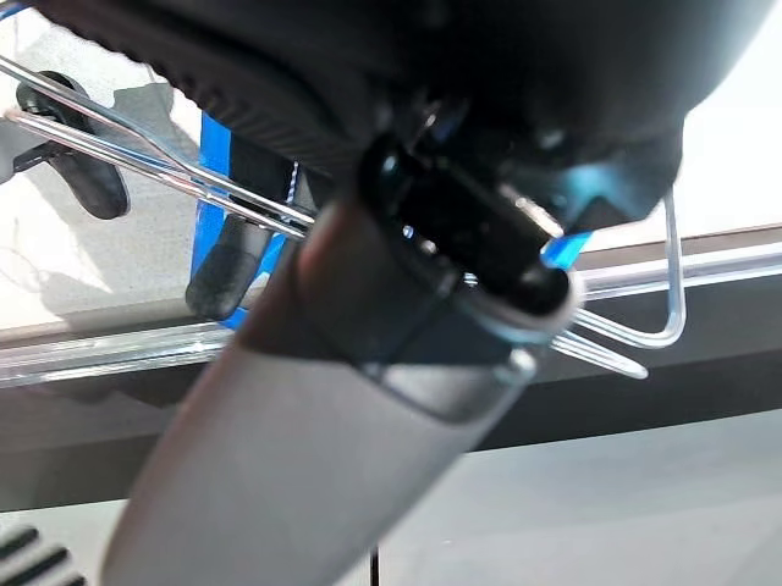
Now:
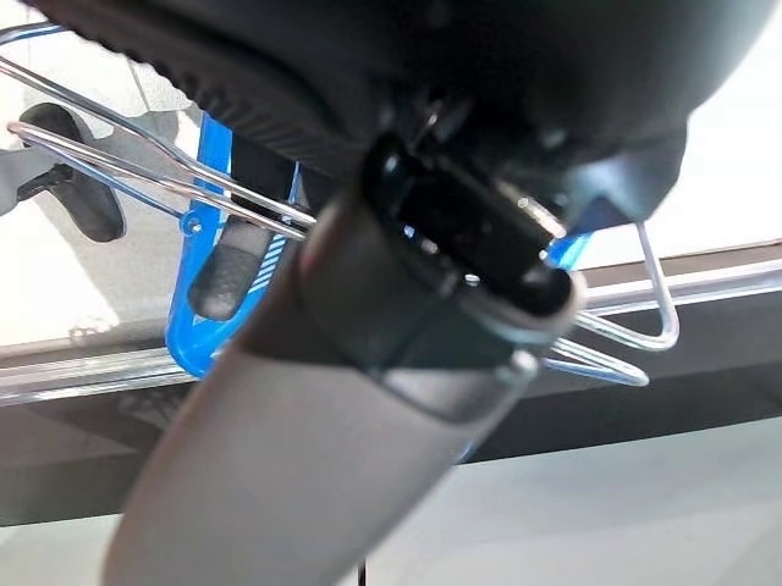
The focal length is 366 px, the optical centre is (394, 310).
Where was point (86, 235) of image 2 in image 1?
[88, 210]
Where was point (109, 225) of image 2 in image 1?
[112, 200]
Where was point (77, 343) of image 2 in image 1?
[85, 325]
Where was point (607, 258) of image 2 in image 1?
[632, 236]
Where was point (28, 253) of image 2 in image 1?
[31, 231]
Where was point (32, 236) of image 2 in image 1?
[34, 213]
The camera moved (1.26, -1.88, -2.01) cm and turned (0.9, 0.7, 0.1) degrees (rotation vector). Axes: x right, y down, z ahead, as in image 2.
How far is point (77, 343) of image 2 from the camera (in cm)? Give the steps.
Same point in image 1: (85, 325)
Lens distortion: small
Without the rotation = (85, 325) rotated by (-0.9, -0.7, -0.1) degrees = (77, 332)
Disparity in y = 332 − 343 = -11 px
Pixels from centre = 332 − 310 = 22 px
Depth = (focal length × move down − pixels from centre × move ahead) ÷ disparity = (366 × (-1.88) − 22 × (-2.01)) ÷ (-11) = (-688.08 − (-44.22)) ÷ (-11) = -643.86 ÷ (-11) = 58.5 cm
